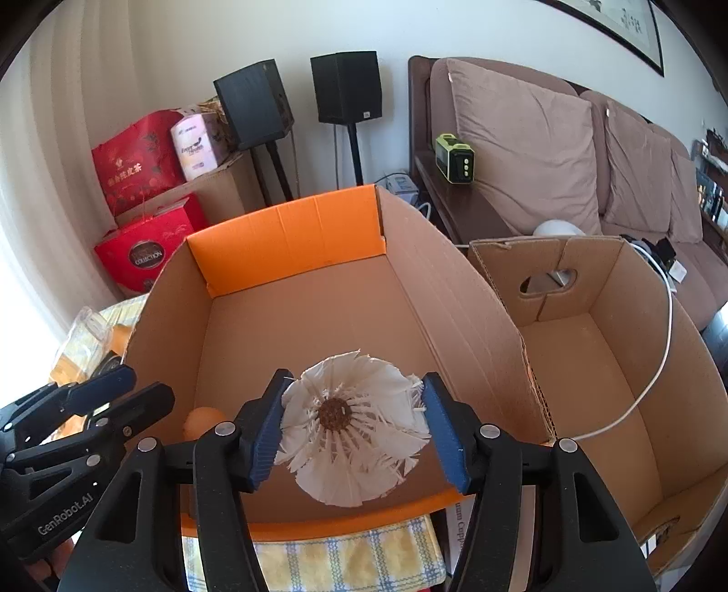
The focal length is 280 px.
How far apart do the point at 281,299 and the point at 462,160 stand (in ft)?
1.491

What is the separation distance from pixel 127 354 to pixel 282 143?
852 mm

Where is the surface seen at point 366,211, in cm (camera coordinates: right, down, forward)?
(1.1, -10.4, 31.0)

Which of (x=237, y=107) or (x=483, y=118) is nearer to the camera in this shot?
(x=237, y=107)

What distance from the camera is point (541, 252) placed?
255mm

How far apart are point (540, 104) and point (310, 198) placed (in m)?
0.793

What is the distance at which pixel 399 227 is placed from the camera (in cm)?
28.3

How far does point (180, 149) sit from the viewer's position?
0.513 m

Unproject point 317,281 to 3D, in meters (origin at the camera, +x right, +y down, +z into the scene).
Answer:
(-0.046, -0.025, 0.328)

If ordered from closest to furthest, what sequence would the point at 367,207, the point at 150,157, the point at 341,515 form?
the point at 341,515
the point at 367,207
the point at 150,157

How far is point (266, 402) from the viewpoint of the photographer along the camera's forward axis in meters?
0.092

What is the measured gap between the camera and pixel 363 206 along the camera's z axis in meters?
0.305

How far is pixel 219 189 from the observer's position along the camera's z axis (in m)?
0.566

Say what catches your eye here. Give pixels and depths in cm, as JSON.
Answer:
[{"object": "shuttlecock", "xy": [353, 421], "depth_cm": 10.7}]

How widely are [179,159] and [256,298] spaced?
0.525 metres

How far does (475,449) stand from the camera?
0.231 ft

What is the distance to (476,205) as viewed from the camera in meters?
0.473

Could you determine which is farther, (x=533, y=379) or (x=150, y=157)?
(x=150, y=157)
